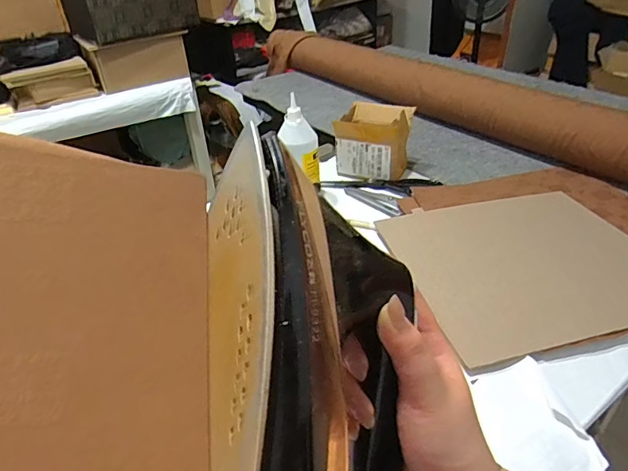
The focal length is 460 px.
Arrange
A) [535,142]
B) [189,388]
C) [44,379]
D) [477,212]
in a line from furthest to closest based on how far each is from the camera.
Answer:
[535,142], [477,212], [189,388], [44,379]

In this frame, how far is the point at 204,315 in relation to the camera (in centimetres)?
23.4

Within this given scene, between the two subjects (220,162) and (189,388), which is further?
(220,162)

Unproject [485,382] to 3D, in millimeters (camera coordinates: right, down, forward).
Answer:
(192, 165, 517)

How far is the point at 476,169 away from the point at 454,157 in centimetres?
6.9

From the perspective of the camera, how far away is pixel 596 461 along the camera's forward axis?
0.443 m

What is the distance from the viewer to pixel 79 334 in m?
0.205

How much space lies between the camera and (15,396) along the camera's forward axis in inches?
7.39

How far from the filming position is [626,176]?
839 mm

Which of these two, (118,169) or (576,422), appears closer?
(118,169)

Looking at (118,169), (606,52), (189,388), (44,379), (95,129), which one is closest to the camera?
(44,379)

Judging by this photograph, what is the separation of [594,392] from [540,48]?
7.940 ft

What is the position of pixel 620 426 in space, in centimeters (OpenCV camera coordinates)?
(79.1, 49.4, 119.5)

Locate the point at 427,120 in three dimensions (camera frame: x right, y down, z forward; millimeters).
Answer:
(291, -297, 1184)

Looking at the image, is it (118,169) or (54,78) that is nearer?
(118,169)

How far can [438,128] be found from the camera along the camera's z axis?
1.106 meters

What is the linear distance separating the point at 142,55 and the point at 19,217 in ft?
5.039

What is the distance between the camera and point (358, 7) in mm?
2583

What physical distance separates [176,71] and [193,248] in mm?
1570

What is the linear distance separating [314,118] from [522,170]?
61.0 cm

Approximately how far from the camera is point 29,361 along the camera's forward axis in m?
0.193

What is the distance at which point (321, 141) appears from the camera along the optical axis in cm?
115.6

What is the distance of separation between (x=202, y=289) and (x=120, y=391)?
6.1 centimetres
